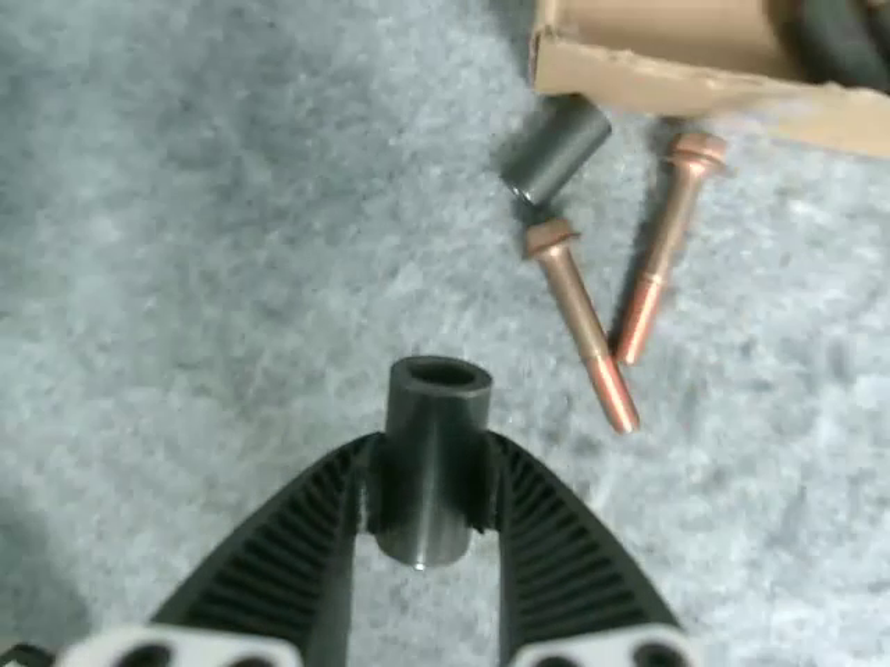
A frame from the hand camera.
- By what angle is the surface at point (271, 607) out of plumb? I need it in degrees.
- 13 degrees.
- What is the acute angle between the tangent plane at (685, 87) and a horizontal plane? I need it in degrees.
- 87 degrees.
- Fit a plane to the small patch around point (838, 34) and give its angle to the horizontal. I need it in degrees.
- 12 degrees.
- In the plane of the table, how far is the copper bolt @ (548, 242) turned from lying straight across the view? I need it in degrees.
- 64 degrees.
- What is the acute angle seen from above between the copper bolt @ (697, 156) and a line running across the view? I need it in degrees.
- 70 degrees.
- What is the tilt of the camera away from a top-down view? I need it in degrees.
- 8 degrees.
